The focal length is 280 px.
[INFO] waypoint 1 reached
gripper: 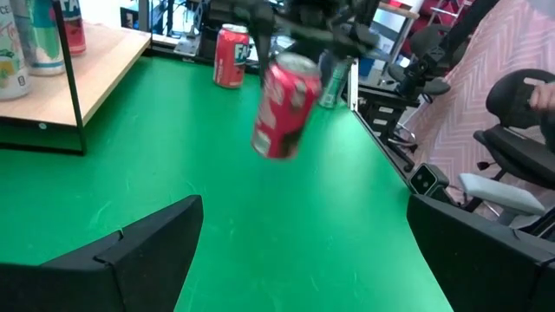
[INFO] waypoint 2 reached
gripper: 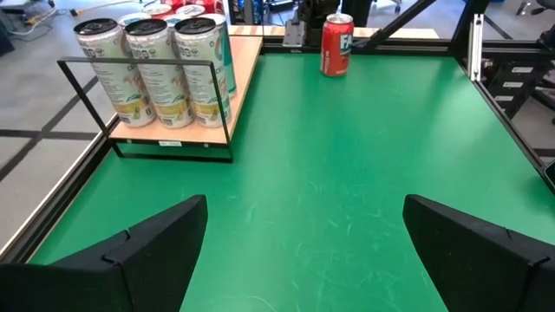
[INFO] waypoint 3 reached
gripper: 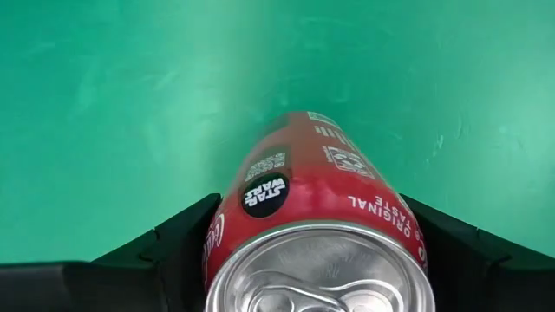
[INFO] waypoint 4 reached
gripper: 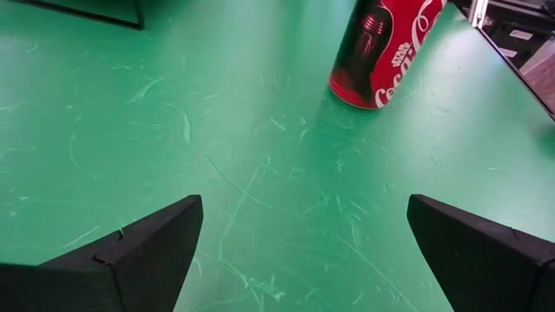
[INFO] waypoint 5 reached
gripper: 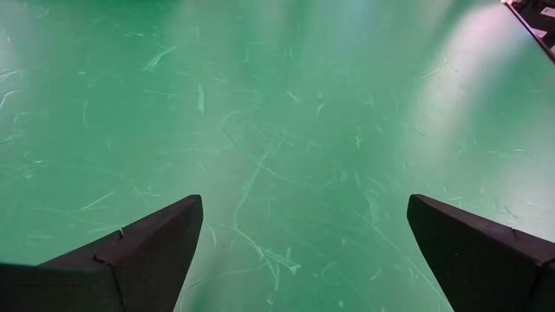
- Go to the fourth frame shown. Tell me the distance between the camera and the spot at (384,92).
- 26.3 cm
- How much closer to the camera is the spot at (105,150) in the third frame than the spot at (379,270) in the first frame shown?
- 12.4 cm
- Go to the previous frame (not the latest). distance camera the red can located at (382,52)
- 23.4 cm
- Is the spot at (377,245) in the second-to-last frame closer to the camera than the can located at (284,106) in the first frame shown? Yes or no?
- Yes
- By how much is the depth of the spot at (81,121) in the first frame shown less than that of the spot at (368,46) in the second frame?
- 39.8 cm
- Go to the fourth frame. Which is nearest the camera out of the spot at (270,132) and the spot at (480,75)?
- The spot at (270,132)
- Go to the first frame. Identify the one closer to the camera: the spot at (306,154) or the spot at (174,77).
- The spot at (306,154)
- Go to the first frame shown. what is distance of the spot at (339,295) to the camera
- 28.7 cm
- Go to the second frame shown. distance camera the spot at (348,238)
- 37.2 cm
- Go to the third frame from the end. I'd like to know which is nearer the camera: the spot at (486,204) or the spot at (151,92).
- The spot at (151,92)
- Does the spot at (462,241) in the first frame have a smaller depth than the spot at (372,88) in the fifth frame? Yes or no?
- Yes
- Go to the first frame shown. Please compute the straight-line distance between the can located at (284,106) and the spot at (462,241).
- 26.8 cm
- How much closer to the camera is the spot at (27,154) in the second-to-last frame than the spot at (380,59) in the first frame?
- 331.0 cm
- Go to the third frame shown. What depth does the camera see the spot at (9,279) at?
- 3.4 cm
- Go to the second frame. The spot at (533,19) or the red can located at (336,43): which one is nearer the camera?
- The red can located at (336,43)
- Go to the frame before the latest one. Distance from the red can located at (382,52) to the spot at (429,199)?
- 17.4 cm
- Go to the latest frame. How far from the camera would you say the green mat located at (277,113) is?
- 22.6 cm
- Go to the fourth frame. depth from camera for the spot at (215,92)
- 26.3 cm
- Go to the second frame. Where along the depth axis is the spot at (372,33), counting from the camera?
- 79.1 cm
